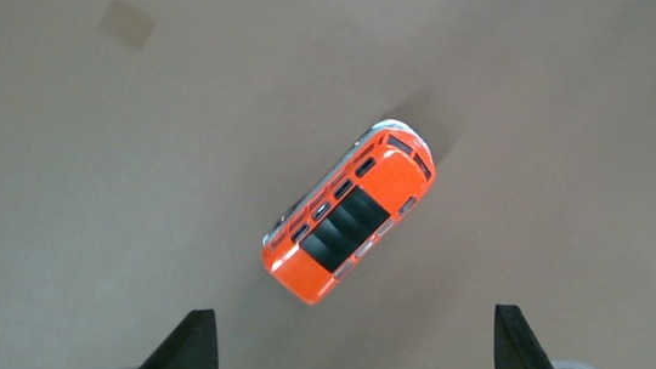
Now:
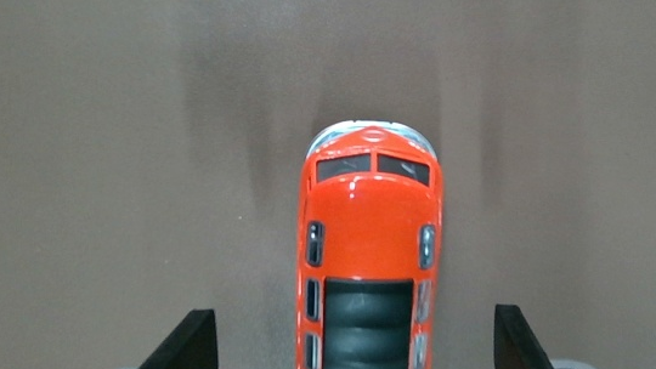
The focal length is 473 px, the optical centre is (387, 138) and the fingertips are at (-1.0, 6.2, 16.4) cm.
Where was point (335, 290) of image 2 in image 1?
[356, 193]
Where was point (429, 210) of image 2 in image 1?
[419, 191]
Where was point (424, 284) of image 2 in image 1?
[392, 220]
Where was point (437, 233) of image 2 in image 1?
[414, 203]
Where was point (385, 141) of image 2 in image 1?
[420, 149]
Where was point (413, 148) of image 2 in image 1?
[429, 161]
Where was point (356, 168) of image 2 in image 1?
[404, 150]
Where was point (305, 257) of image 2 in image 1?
[355, 169]
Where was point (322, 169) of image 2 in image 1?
[390, 139]
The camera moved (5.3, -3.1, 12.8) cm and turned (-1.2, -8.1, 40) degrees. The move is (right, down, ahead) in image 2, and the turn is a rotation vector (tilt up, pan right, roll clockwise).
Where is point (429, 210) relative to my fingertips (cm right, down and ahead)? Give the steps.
Match in image 1: (419, 191)
Lens distortion: small
Corrected for the turn = (419, 191) rotated by (1.2, 8.1, -40) degrees = (506, 126)
Parallax in y = 126 - 210 = -84 px
Pixels from centre = 126 - 138 = -12 px
Depth = (focal length · move down - pixels from centre · move ahead) / parallax = (473 · (-3.1) - (-12) · 12.8) / (-84) = (-1466.3 - (-153.6)) / (-84) = -1312.7 / (-84) = 15.6 cm
Right of the camera = (x - centre x) · depth / focal length = (429 - 387) · 15.6 / 473 = 1.4 cm
Down from the camera = (y - centre y) · depth / focal length = (210 - 138) · 15.6 / 473 = 2.4 cm
From the fingertips = (right, down, depth) - fingertips = (1.4, 2.4, 15.6) - (-1.0, 6.2, 16.4) = (2.4, -3.8, -0.8) cm
Would the fingertips close on that exact spot? no
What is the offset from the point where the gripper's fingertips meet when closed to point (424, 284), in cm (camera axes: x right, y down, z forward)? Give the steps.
Match in image 1: (392, 220)
Lens distortion: small
Corrected for the turn = (392, 220) rotated by (1.2, 8.1, -40) degrees = (503, 167)
Parallax in y = 167 - 284 = -117 px
Pixels from centre = 167 - 138 = 29 px
Depth = (focal length · move down - pixels from centre · move ahead) / parallax = (473 · (-3.1) - 29 · 12.8) / (-117) = (-1466.3 - 371.2) / (-117) = -1837.5 / (-117) = 15.7 cm
Right of the camera = (x - centre x) · depth / focal length = (424 - 387) · 15.7 / 473 = 1.2 cm
Down from the camera = (y - centre y) · depth / focal length = (284 - 138) · 15.7 / 473 = 4.8 cm
From the fingertips = (right, down, depth) - fingertips = (1.2, 4.8, 15.7) - (-1.0, 6.2, 16.4) = (2.2, -1.4, -0.7) cm
Would the fingertips close on that exact spot? maybe
